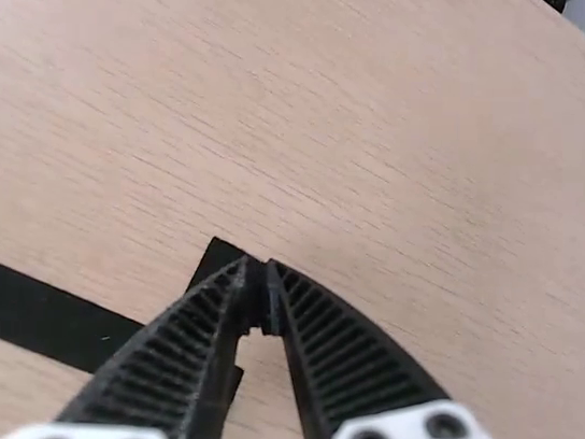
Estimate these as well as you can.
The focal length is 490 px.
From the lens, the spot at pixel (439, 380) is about 7.2 in away.
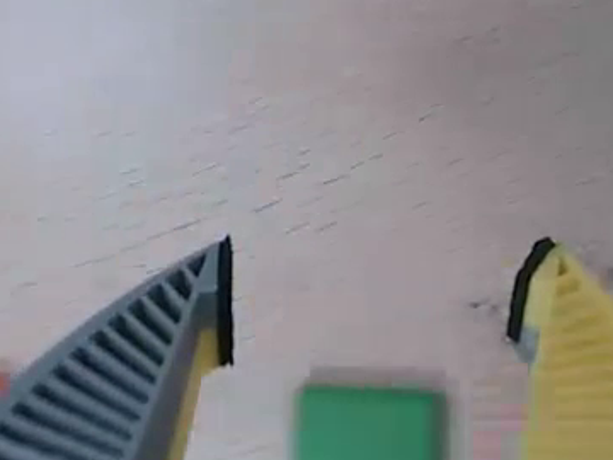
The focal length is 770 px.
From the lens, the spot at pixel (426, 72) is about 7.6 in away.
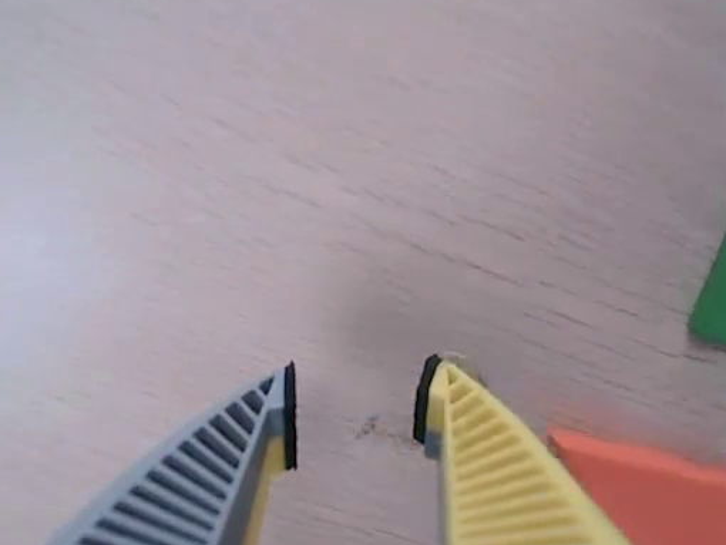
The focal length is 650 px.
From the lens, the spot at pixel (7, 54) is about 4.3 in away.
